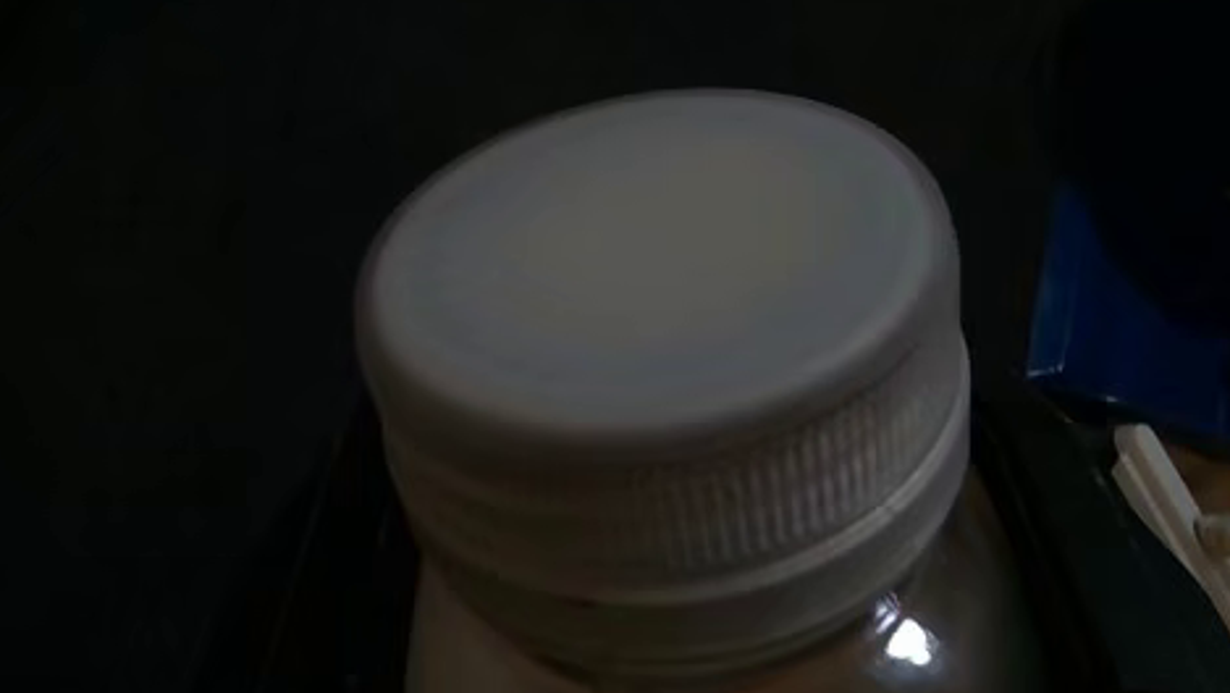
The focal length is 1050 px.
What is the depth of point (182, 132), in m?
0.529
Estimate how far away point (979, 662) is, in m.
0.065
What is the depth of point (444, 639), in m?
0.065
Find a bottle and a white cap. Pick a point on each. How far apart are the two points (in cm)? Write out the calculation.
Bottle: at (719, 612), depth ≈ 5.8 cm
White cap: at (662, 324), depth ≈ 6.1 cm
Difference in the image plane ≈ 1.6 cm
Depth difference = 6.1 − 5.8 = 0.3 cm
Total distance = √(difference in the image plane² + depth difference²) = √(1.6² + 0.3²) = 1.6 cm
